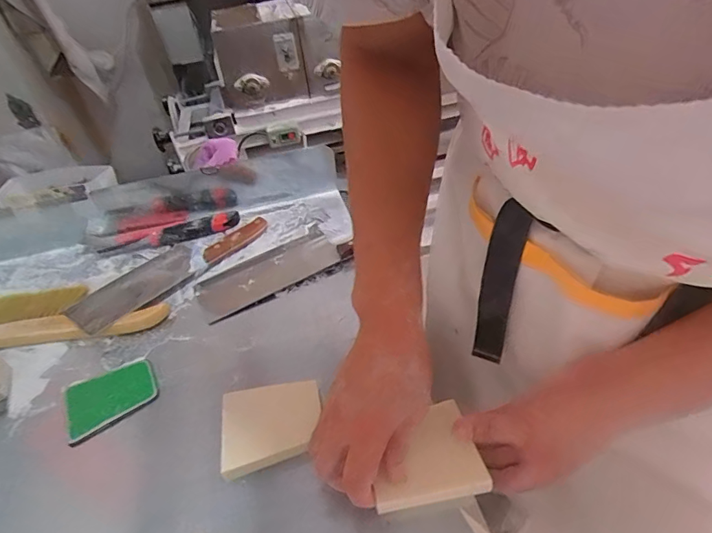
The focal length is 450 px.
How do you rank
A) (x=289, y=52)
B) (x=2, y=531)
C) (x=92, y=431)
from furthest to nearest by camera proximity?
(x=289, y=52) > (x=92, y=431) > (x=2, y=531)

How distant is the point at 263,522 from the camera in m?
0.401

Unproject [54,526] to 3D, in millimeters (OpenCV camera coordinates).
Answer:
(-278, 241, 413)

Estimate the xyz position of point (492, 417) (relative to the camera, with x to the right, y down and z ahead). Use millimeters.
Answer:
(118, 130, 386)

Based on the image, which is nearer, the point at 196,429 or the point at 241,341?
the point at 196,429

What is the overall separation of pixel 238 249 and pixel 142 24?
5.777ft

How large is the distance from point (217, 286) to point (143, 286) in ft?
0.331

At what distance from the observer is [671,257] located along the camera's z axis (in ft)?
0.960

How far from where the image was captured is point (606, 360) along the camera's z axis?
37.7cm

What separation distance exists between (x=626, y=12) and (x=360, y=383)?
285 mm

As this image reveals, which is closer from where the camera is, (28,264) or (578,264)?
(578,264)

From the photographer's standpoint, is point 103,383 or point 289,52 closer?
point 103,383

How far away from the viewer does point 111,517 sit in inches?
16.32

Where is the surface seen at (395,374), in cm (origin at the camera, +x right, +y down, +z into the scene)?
(3.2, 8.6, 35.5)

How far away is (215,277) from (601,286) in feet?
1.679

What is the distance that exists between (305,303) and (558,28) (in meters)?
0.466

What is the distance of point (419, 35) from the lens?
363 millimetres

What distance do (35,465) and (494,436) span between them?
45.6cm

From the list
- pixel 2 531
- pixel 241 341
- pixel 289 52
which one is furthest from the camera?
pixel 289 52

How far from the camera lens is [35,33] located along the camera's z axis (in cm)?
156.4

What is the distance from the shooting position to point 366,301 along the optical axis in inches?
15.10

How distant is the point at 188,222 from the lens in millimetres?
777

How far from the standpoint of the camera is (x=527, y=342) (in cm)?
43.0
